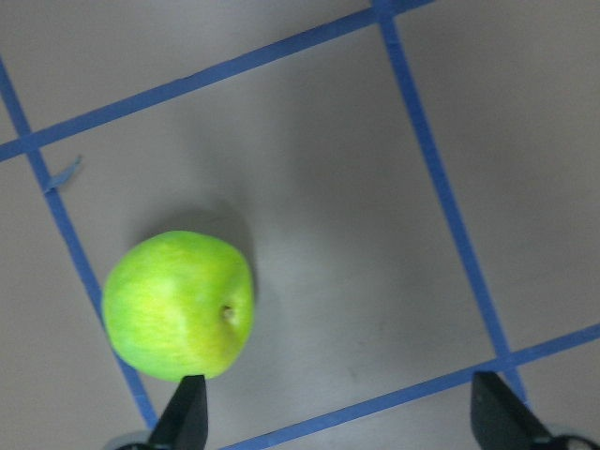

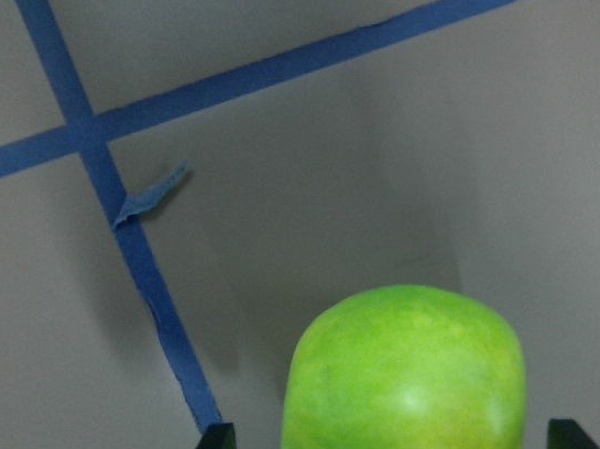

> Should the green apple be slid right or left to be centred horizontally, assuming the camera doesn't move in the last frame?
left
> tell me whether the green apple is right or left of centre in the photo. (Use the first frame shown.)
left
